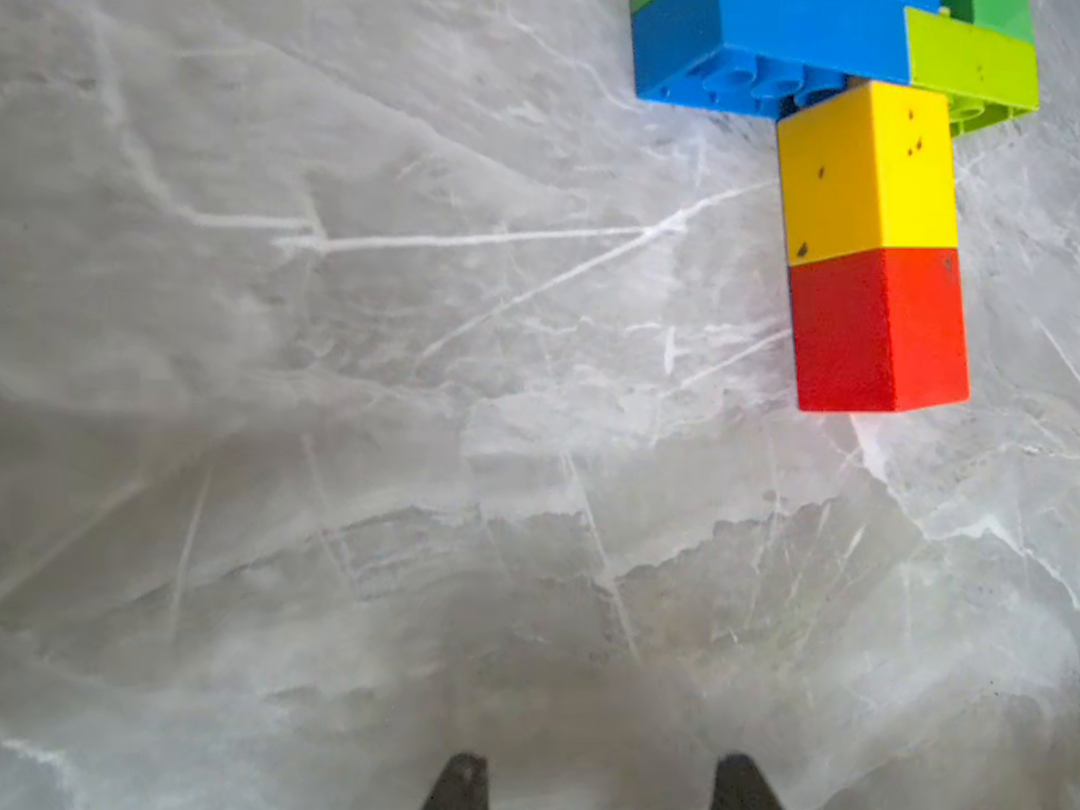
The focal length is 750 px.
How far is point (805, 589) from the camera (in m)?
0.210
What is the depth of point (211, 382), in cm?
13.2
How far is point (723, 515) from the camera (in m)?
0.194
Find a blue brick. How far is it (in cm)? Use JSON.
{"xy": [753, 38], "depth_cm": 16.3}
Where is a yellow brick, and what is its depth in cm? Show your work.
Position in the image: (865, 149)
Opposite edges: (781, 178), (951, 160)
Size in pixels = sqrt((951 - 781)^2 + (178 - 160)^2) = 171 px
Real size: about 4.4 cm
Distance from the camera = focal length * real size / size in pixels = 750 * 4.4 / 171 = 19.3 cm
